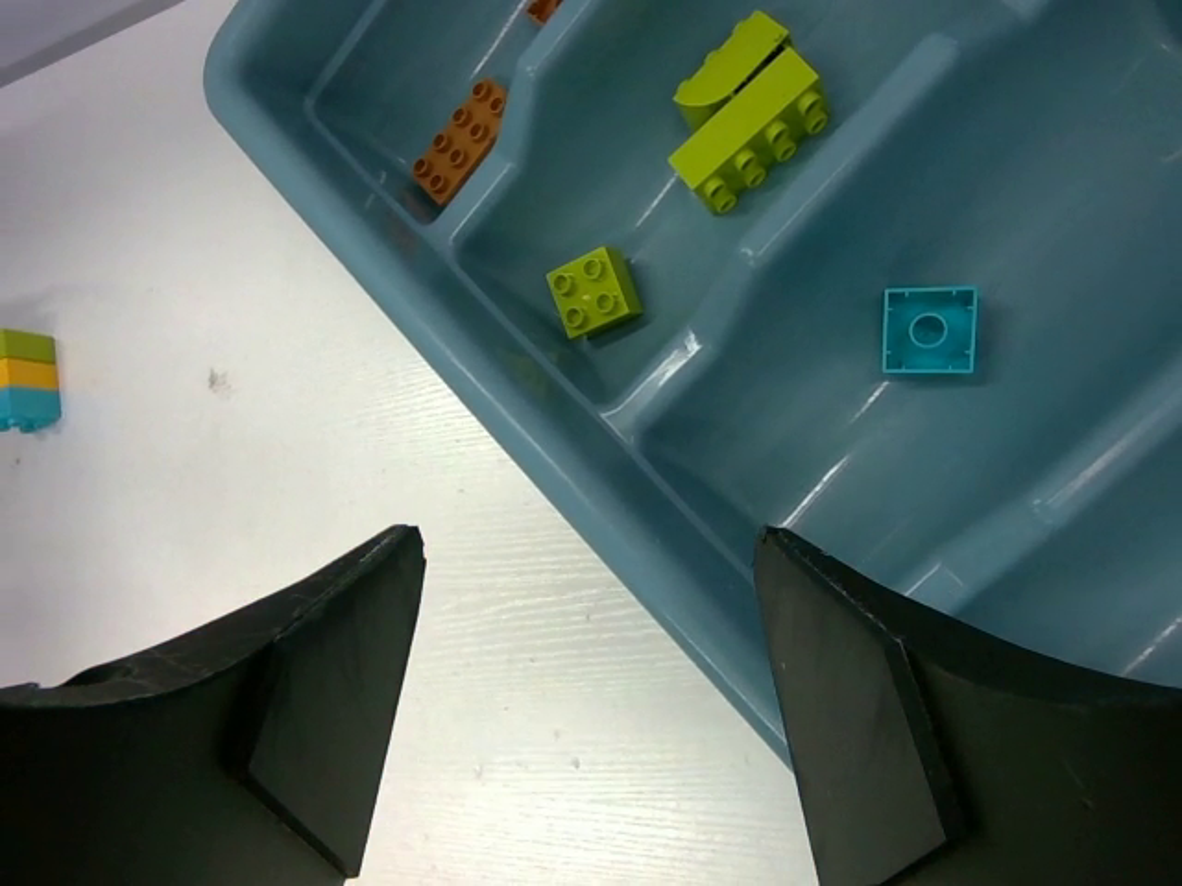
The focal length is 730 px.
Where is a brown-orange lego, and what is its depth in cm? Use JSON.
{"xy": [453, 155], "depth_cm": 36.3}
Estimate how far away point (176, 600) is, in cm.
43.7
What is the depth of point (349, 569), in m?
0.116
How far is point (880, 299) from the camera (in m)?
0.287
